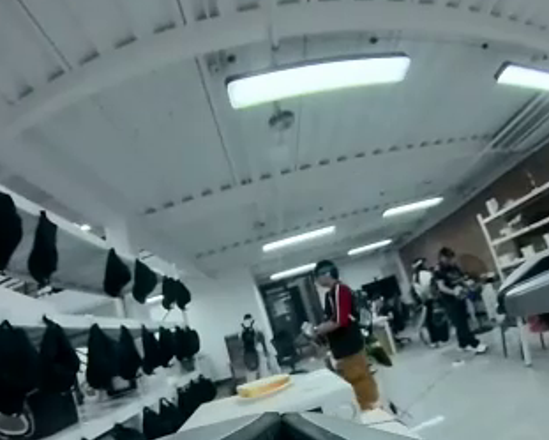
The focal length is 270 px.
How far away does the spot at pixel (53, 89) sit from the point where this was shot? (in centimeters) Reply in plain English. The range from the camera to the spot at pixel (53, 89) is 135.1 centimeters.
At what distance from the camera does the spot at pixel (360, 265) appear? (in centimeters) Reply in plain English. From the lens, the spot at pixel (360, 265) is about 502.8 centimeters away.
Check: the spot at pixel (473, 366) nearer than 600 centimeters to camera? yes
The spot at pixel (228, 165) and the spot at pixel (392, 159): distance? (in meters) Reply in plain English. Measured in 3D, the distance from the spot at pixel (228, 165) to the spot at pixel (392, 159) is 2.234 meters.
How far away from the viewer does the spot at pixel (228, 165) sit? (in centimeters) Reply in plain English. The camera sees the spot at pixel (228, 165) at a depth of 289.0 centimeters.
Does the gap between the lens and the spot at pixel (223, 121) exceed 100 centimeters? yes
